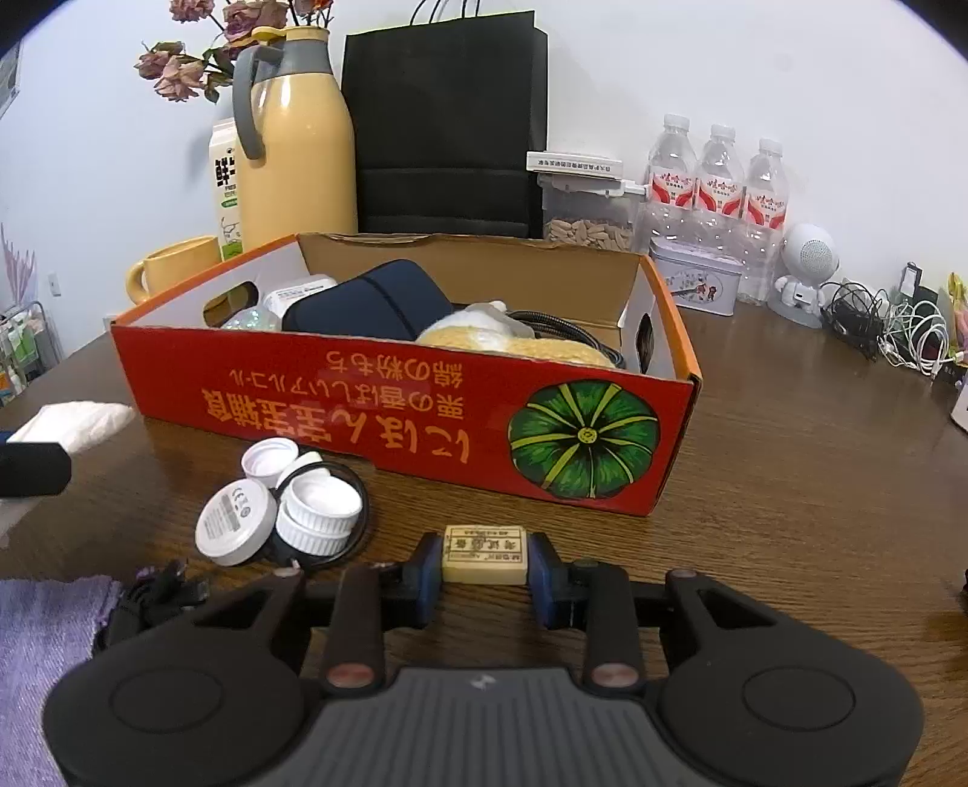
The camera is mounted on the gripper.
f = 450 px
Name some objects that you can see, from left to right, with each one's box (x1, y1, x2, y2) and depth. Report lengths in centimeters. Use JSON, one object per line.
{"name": "red cardboard box", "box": [111, 235, 701, 515], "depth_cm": 17.2}
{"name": "yellow mug", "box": [125, 235, 221, 304], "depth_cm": 36.2}
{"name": "white plastic cap", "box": [195, 479, 277, 566], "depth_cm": 15.8}
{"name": "yellow thermos jug", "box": [232, 26, 358, 249], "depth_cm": 36.2}
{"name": "white plastic cap", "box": [241, 437, 299, 487], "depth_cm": 19.9}
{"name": "white plastic cap", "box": [275, 503, 350, 556], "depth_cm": 15.5}
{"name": "white plastic cap", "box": [281, 470, 362, 536], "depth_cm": 16.6}
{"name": "black paper bag", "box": [342, 12, 547, 237], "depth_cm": 41.9}
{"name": "clear plastic bottle", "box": [635, 114, 696, 251], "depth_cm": 43.7}
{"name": "clear plastic bottle", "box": [687, 124, 744, 254], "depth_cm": 42.2}
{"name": "clear plastic bottle", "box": [737, 139, 789, 304], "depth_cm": 40.9}

